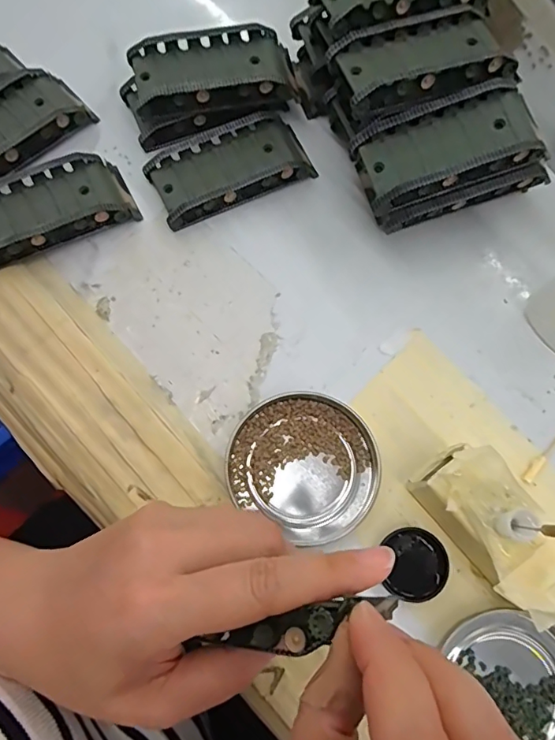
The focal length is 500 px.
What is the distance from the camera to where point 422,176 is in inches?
10.40

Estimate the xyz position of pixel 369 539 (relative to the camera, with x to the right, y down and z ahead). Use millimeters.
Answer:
(48, 88, 253)

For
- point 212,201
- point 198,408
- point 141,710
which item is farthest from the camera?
point 212,201

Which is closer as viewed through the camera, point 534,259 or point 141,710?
point 141,710

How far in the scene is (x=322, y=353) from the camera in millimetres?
288

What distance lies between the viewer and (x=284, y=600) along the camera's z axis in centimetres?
15.7

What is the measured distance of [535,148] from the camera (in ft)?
0.881

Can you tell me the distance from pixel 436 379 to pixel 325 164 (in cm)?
15.5

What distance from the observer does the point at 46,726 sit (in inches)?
7.52

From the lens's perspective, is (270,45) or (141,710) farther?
(270,45)

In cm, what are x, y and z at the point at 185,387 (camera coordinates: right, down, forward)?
(-5.2, 1.0, 27.9)

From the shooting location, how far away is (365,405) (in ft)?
0.913

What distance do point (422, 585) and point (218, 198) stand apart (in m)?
0.242

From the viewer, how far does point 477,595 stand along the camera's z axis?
0.813 ft

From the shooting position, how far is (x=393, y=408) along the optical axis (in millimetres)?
279

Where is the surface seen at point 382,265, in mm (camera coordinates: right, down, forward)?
(64, -62, 309)

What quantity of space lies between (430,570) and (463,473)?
0.190 feet

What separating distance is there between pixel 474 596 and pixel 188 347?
0.202 m

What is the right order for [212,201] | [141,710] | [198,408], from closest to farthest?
1. [141,710]
2. [198,408]
3. [212,201]

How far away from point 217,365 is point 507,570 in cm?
17.9

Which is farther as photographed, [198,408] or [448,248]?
[448,248]

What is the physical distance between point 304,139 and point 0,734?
0.351 metres

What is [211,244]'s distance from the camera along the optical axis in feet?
1.020
